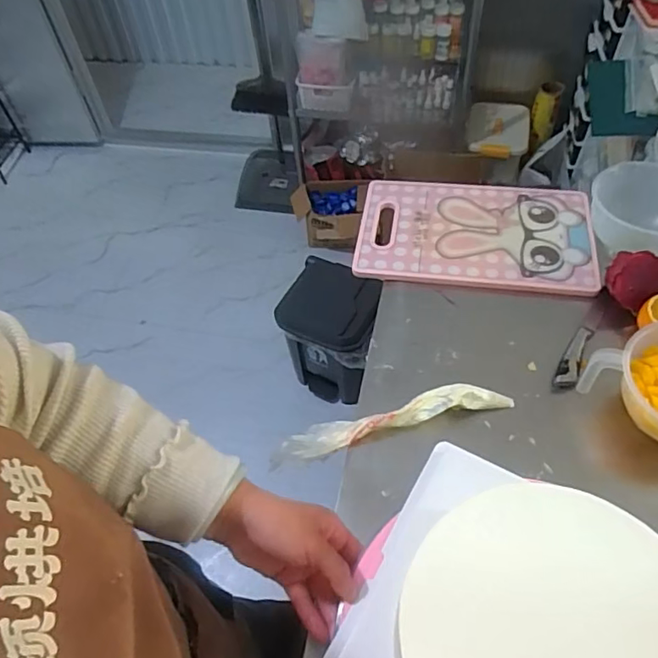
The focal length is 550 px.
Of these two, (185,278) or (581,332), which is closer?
(581,332)

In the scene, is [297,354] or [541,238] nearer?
[541,238]

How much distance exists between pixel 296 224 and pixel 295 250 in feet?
0.286

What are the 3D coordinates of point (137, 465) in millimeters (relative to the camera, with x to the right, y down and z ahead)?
(-154, 110, 440)

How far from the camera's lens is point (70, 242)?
205.7 cm

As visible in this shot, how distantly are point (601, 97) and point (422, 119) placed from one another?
1.685 ft

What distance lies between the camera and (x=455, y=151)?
1.681 m

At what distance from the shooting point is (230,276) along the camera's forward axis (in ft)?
6.014

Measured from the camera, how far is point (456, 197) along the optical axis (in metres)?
0.900

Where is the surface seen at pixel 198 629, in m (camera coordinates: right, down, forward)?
(-0.107, 0.248, 0.451)

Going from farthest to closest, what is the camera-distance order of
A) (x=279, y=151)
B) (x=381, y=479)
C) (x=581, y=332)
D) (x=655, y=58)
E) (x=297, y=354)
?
(x=279, y=151)
(x=297, y=354)
(x=655, y=58)
(x=581, y=332)
(x=381, y=479)

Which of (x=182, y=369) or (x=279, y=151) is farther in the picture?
(x=279, y=151)

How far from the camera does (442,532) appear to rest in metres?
0.391

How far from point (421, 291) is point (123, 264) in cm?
145.3

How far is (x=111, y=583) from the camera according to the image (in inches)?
12.33

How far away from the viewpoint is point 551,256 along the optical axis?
2.675ft

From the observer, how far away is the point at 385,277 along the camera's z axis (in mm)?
822

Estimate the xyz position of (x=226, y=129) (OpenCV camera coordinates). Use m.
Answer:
(-0.431, -0.843, 2.308)

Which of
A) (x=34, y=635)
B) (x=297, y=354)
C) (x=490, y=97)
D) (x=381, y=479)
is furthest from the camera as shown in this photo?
(x=490, y=97)

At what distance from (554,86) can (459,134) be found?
1.166ft

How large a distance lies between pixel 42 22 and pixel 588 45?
2.050 metres

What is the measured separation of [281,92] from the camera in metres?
1.798

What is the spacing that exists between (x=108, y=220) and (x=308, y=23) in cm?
105.8
